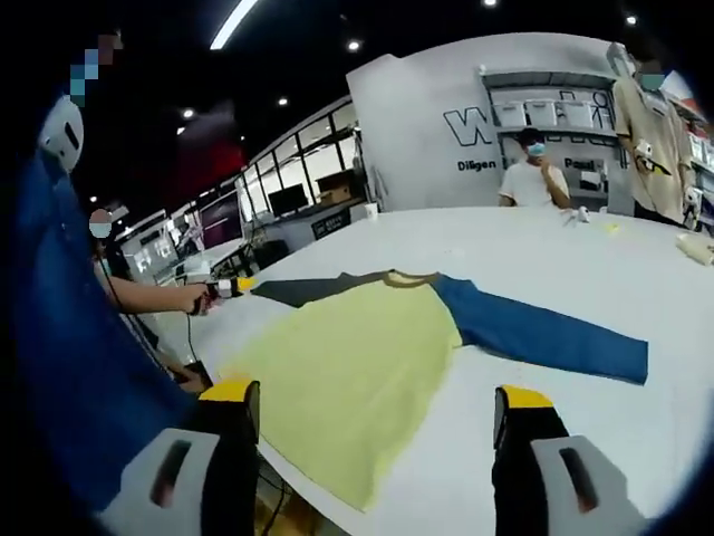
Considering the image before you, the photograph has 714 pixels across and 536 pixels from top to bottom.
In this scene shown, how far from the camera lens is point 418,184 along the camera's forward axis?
276.6 cm

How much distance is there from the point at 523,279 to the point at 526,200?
1.365 metres

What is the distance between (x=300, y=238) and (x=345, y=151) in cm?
208.1

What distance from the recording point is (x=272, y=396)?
11.32 inches

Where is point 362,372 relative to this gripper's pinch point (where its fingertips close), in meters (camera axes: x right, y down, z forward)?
(-0.021, 0.075, 0.174)

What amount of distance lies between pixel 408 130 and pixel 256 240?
2.666 meters

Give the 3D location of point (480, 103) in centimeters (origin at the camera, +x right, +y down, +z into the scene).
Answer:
(124.8, -195.3, 190.4)

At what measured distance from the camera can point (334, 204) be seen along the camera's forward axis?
2720 millimetres

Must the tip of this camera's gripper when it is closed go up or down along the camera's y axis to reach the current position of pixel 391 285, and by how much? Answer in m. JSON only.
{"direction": "up", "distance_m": 0.036}

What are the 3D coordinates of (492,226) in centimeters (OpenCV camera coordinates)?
(43.0, -17.6, 73.2)

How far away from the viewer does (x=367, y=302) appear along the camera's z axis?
472 millimetres

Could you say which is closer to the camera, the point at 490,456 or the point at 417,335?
the point at 490,456

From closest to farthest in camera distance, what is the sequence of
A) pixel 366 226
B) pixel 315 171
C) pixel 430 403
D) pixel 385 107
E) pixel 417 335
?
1. pixel 430 403
2. pixel 417 335
3. pixel 366 226
4. pixel 385 107
5. pixel 315 171

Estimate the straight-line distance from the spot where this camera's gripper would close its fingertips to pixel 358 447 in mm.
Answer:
143

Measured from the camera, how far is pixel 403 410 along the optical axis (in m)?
0.231

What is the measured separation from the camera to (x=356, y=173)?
110.10 inches

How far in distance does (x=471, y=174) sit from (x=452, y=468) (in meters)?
2.886

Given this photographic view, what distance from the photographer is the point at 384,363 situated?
1.009ft

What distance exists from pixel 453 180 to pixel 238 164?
247.3 cm

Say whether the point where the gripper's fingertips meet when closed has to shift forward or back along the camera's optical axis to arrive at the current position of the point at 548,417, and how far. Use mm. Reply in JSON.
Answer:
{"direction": "back", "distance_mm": 68}

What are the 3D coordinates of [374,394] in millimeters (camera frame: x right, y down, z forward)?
(6, 144, 262)

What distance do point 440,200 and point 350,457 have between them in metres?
2.941

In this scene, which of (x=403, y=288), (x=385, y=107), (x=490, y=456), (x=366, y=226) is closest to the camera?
(x=490, y=456)

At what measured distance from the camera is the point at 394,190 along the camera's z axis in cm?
291.6

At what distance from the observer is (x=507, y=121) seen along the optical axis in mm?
1487

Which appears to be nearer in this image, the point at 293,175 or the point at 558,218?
the point at 558,218

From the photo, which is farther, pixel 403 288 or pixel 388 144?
pixel 388 144
